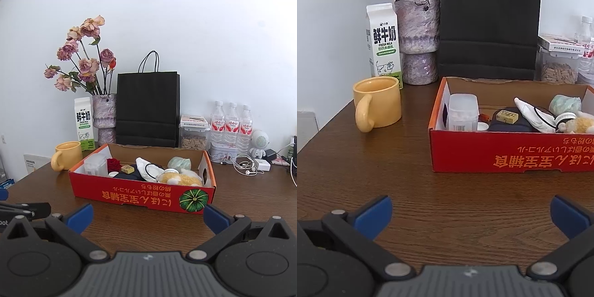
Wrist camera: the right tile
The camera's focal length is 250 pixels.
| camera range to the small yellow block at pixel <506, 115> | 40 cm |
| more distant: the yellow mug at pixel <377, 102> or the point at <505, 197> | The yellow mug at pixel <377, 102> |
| camera range to the white cloth at pixel <531, 114> | 40 cm |
| viewer distance to the yellow plush toy at pixel <590, 124> | 33 cm |
| estimated depth of the red cardboard box at pixel <525, 151> | 32 cm |
| the point at <336, 97> to the yellow mug at pixel <377, 102> dist | 53 cm |
| depth difference (the point at <354, 40> farther than the point at <502, 250>) | 50 cm |
| lens-to-point at <539, 243> distance | 25 cm |
